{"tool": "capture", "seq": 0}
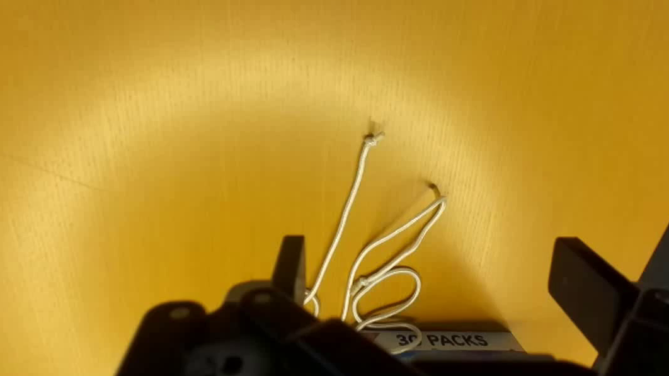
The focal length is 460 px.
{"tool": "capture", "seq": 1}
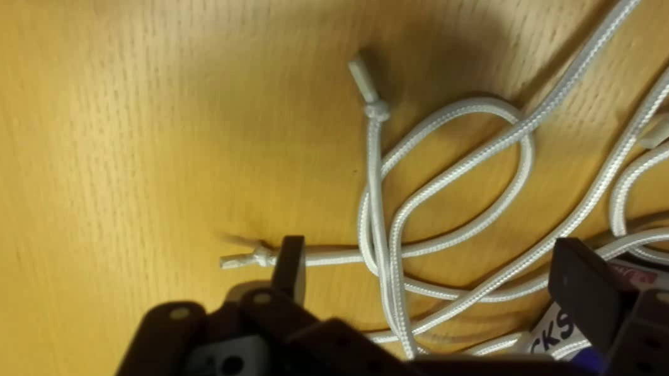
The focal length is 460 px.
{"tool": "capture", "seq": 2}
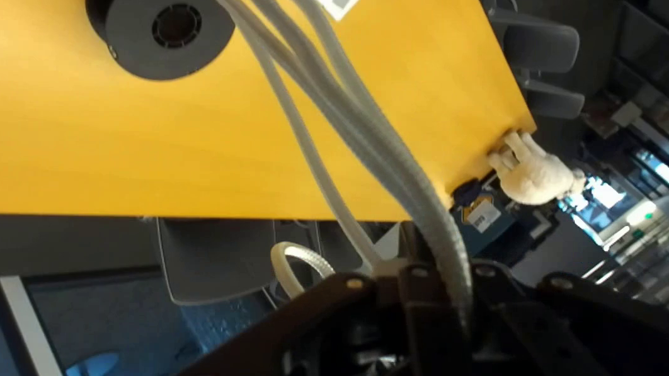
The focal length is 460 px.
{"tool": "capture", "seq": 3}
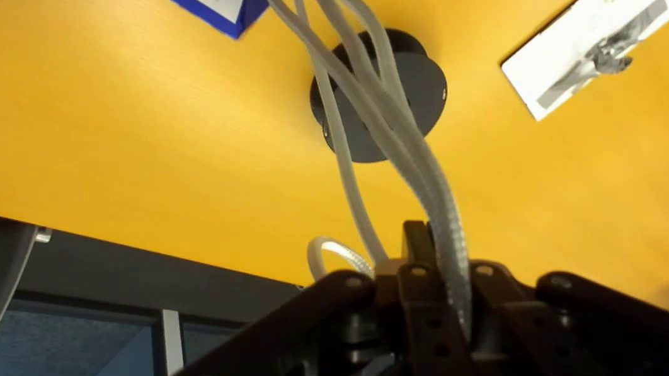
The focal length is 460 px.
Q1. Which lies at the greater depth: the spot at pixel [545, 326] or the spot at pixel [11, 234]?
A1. spot at pixel [11, 234]

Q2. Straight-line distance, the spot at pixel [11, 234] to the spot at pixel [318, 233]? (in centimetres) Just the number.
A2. 53.4

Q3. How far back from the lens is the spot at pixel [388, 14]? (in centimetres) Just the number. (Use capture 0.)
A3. 42.2

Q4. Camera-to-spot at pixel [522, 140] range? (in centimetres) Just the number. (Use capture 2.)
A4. 258.7

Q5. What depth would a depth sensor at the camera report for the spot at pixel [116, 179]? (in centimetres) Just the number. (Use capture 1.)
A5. 23.3

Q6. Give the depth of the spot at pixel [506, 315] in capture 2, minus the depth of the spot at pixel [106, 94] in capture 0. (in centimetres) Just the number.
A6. -31.8

